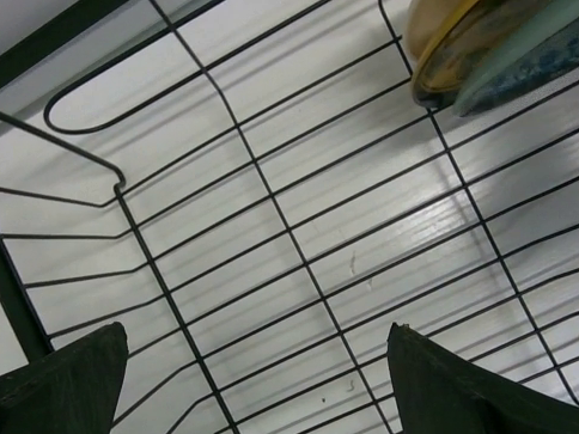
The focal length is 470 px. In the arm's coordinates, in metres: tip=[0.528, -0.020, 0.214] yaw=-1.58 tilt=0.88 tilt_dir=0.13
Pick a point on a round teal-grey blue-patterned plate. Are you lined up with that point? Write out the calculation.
Round teal-grey blue-patterned plate: at (509, 67)
Where the gripper would land if it went straight down: (310, 302)
Error right in the image ≈ 0.099 m
Error up in the image ≈ 0.108 m
Image right, in the arm's axes = (cos(yaw), sin(yaw)) = (cos(-1.58), sin(-1.58)) = (-0.009, -1.000)
Image up, in the arm's axes = (-sin(yaw), cos(yaw)) = (1.000, -0.009)
Move = error right · image right + error up · image up = 0.099 · (-0.009, -1.000) + 0.108 · (1.000, -0.009) = (0.107, -0.100) m
Goal = tip + move = (0.528, -0.020) + (0.107, -0.100) = (0.635, -0.120) m
Distance to move = √(0.107² + (-0.100)²) = 0.146 m
Lined up (within 0.02 m)? 0.146 ≥ 0.02, so no
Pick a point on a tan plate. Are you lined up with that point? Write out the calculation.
Tan plate: at (488, 14)
Where the gripper would land if it went straight down: (310, 302)
Error right in the image ≈ 0.094 m
Error up in the image ≈ 0.138 m
Image right, in the arm's axes = (cos(yaw), sin(yaw)) = (cos(-1.58), sin(-1.58)) = (-0.009, -1.000)
Image up, in the arm's axes = (-sin(yaw), cos(yaw)) = (1.000, -0.009)
Move = error right · image right + error up · image up = 0.094 · (-0.009, -1.000) + 0.138 · (1.000, -0.009) = (0.137, -0.095) m
Goal = tip + move = (0.528, -0.020) + (0.137, -0.095) = (0.665, -0.115) m
Distance to move = √(0.137² + (-0.095)²) = 0.167 m
Lined up (within 0.02 m)? 0.167 ≥ 0.02, so no
